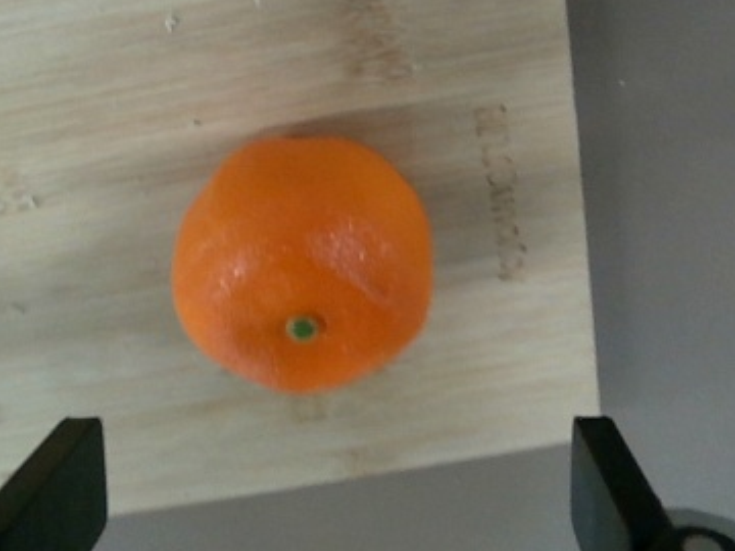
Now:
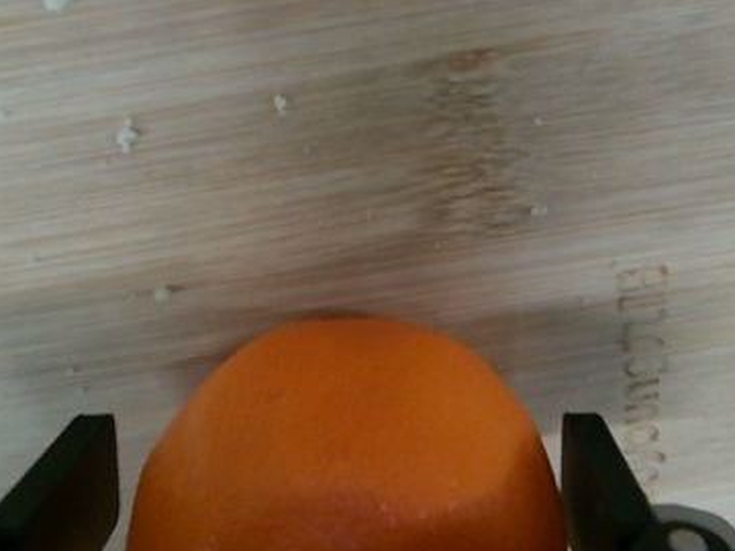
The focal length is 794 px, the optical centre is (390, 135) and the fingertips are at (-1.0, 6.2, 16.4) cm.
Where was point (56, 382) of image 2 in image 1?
[128, 189]
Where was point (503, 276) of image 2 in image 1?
[401, 112]
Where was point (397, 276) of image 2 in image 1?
[334, 112]
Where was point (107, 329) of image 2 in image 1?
[159, 150]
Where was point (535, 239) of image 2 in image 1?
[418, 87]
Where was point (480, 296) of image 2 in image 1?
[388, 125]
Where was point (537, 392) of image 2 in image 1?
[432, 194]
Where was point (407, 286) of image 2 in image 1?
[341, 119]
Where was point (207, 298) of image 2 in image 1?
[219, 129]
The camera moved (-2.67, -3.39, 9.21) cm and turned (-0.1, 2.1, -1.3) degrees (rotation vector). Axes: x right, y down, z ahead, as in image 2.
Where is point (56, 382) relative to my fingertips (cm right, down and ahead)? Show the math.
In image 1: (128, 189)
Lens distortion: small
With the camera's turn undone = (128, 189) rotated by (0.1, -2.1, 1.3) degrees = (94, 182)
Parallax in y = 182 - 382 = -200 px
Pixels from centre = 182 - 135 = 47 px
Depth = (focal length * move down - pixels from centre * move ahead) / parallax = (794 * (-3.39) - 47 * 9.21) / (-200) = (-2691.66 - 432.87) / (-200) = -3124.53 / (-200) = 15.6 cm
Right of the camera = (x - centre x) * depth / focal length = (56 - 390) * 15.6 / 794 = -6.6 cm
Down from the camera = (y - centre y) * depth / focal length = (382 - 135) * 15.6 / 794 = 4.9 cm
Offset = (right, down, depth) - fingertips = (-6.6, 4.9, 15.6) - (-1.0, 6.2, 16.4) = (-5.6, -1.3, -0.8) cm
If I closed now, would that point be between the fingertips? no
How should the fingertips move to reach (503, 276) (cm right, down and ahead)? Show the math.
In image 1: (401, 112)
Lens distortion: small
With the camera's turn undone = (401, 112) rotated by (0.1, -2.1, 1.3) degrees = (372, 111)
Parallax in y = 111 - 276 = -165 px
Pixels from centre = 111 - 135 = -24 px
Depth = (focal length * move down - pixels from centre * move ahead) / parallax = (794 * (-3.39) - (-24) * 9.21) / (-165) = (-2691.66 - (-221.04)) / (-165) = -2470.62 / (-165) = 15.0 cm
Right of the camera = (x - centre x) * depth / focal length = (503 - 390) * 15.0 / 794 = 2.1 cm
Down from the camera = (y - centre y) * depth / focal length = (276 - 135) * 15.0 / 794 = 2.7 cm
Offset = (right, down, depth) - fingertips = (2.1, 2.7, 15.0) - (-1.0, 6.2, 16.4) = (3.1, -3.5, -1.4) cm
If I closed now, would that point be between the fingertips? no
